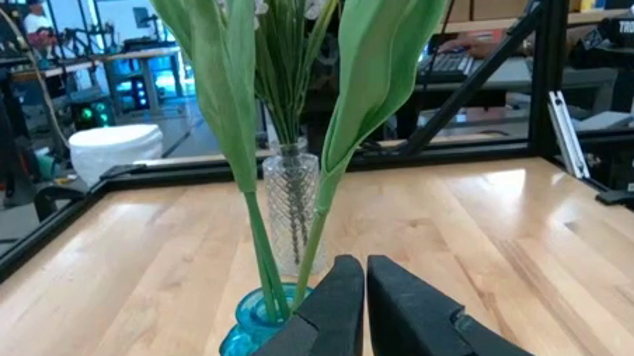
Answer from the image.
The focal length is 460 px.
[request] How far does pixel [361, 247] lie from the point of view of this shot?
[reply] 20.0 inches.
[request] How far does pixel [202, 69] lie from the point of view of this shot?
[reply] 6.6 inches.
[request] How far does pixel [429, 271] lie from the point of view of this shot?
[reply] 17.6 inches.
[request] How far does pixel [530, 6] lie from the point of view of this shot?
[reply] 27.7 inches.
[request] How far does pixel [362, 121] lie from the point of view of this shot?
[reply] 5.9 inches.
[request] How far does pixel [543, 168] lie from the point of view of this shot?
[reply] 27.6 inches.
